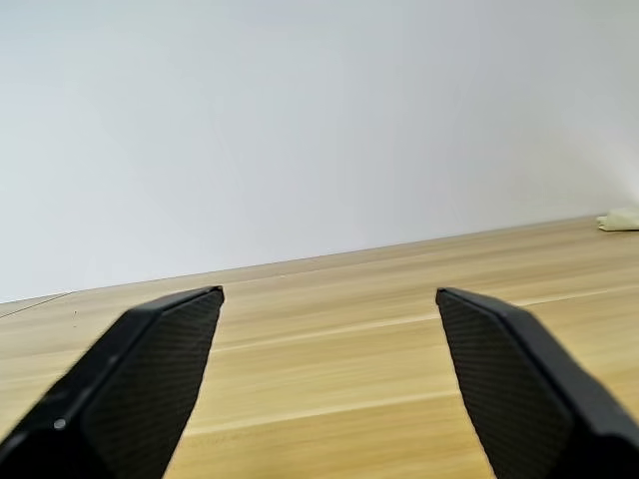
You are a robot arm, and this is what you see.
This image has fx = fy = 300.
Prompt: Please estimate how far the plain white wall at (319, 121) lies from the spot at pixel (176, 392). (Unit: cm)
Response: They're about 57.7 cm apart.

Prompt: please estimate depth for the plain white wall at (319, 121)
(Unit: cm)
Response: Roughly 57.1 cm.

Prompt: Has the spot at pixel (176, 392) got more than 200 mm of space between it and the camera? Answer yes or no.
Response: no

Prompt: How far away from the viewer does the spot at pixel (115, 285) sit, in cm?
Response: 62.3 cm, roughly.

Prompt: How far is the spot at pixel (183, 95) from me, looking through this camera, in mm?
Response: 546 mm.

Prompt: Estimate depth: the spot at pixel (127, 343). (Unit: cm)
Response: The depth is 5.9 cm.

